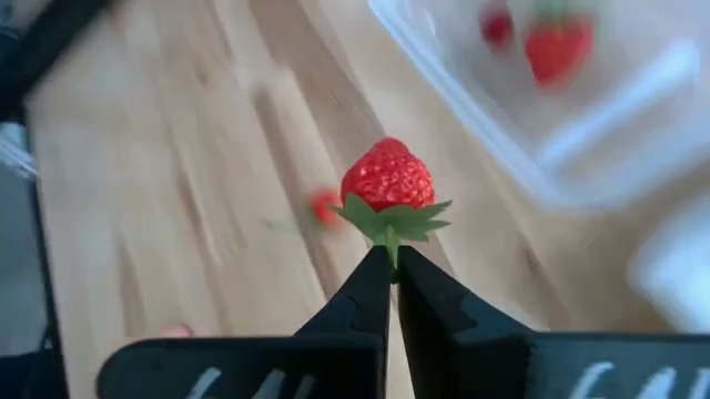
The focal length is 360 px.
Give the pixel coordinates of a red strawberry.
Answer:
(386, 175)

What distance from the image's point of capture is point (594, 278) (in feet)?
0.60

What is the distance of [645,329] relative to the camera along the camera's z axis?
0.17 m

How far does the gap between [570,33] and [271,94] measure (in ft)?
0.68

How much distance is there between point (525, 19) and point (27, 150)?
0.57 meters

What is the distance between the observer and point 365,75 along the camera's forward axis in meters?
0.25

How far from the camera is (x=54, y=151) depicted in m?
0.42

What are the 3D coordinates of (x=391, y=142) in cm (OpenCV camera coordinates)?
(0.9, -2.0, 12.3)

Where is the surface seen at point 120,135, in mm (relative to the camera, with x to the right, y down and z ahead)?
(-251, -67, 367)

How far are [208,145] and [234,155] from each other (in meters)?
0.03

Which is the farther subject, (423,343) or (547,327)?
(547,327)

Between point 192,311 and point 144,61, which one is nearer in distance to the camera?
point 192,311

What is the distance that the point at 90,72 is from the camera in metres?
0.40

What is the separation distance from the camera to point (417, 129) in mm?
231

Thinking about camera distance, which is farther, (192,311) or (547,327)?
(192,311)

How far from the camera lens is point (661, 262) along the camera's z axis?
0.457ft

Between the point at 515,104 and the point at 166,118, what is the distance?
0.30 meters

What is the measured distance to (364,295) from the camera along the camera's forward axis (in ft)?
0.24
